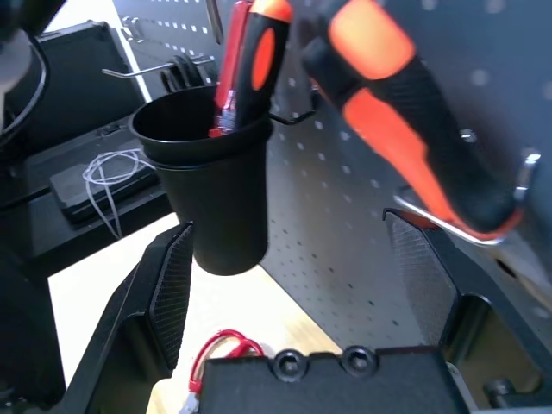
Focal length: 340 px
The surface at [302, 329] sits 43.7cm from the camera.
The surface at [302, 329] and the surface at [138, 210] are 47.7cm apart.
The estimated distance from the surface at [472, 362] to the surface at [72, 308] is 56.8cm.
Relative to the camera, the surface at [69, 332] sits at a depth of 47.9cm.
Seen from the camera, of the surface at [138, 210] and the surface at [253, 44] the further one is the surface at [138, 210].
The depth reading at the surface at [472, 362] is 8.2cm.
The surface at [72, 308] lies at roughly 51.1cm from the camera.
